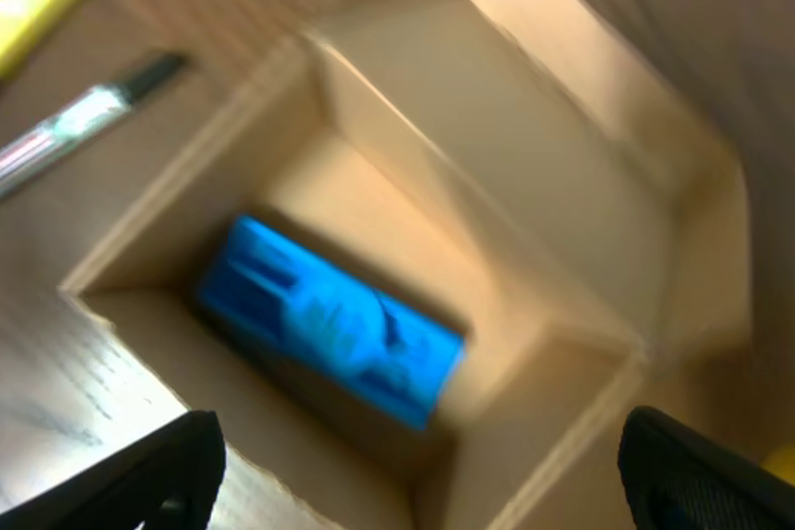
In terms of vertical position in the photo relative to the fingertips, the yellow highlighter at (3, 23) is further up.
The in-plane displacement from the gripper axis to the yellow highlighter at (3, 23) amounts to 22.2 centimeters left and 8.1 centimeters up.
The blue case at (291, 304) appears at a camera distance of 26.8 centimeters.
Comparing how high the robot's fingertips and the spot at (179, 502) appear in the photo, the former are higher.
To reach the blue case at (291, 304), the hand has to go left.
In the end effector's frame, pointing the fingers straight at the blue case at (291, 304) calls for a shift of 6.9 centimeters left and 6.0 centimeters down.
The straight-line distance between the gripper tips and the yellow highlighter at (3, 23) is 32.1 centimeters.
